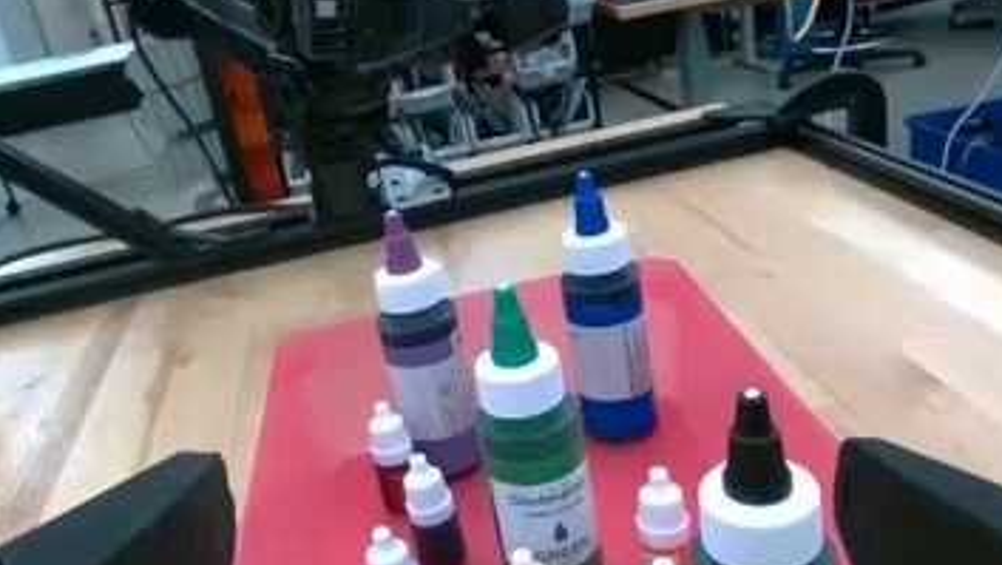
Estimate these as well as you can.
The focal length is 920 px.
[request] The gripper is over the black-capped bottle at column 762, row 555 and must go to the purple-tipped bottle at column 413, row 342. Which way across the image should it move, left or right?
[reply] left
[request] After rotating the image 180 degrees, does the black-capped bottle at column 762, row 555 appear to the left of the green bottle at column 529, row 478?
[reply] yes
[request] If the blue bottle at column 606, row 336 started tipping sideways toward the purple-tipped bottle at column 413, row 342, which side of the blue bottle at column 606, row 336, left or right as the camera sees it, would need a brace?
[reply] left
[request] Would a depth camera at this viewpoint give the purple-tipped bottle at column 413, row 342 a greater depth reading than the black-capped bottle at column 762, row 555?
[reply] yes
